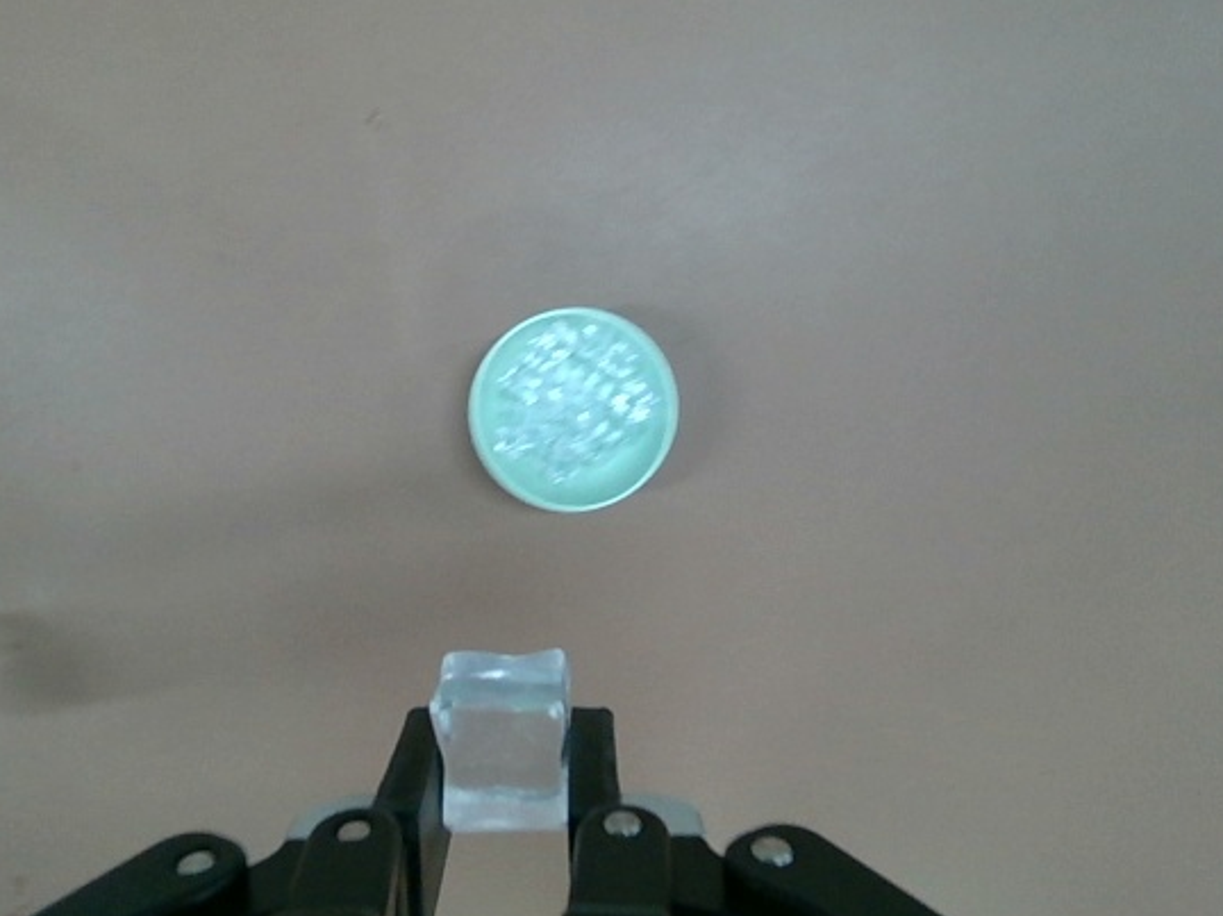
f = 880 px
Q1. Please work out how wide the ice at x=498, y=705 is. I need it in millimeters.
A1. 20 mm

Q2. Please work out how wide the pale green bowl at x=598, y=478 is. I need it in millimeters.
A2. 138 mm

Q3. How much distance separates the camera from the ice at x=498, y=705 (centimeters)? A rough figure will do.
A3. 15 cm

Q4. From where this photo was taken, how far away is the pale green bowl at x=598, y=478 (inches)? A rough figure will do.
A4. 24 in

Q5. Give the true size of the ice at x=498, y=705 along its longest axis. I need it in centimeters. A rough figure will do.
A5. 3 cm

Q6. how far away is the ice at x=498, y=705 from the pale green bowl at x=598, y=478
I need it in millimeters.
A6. 467 mm

